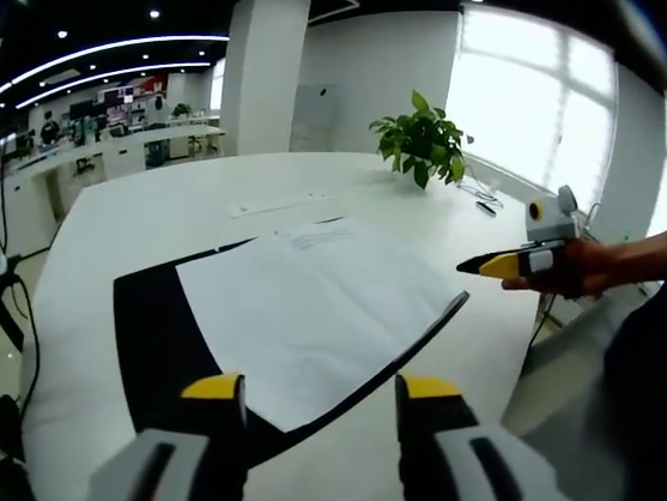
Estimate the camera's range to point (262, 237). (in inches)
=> 17.0
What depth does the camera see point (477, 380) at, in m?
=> 0.245
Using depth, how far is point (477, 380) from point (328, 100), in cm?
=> 344.9
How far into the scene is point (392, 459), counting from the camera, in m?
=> 0.164
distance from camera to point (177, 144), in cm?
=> 379.6
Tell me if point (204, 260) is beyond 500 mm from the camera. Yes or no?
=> no
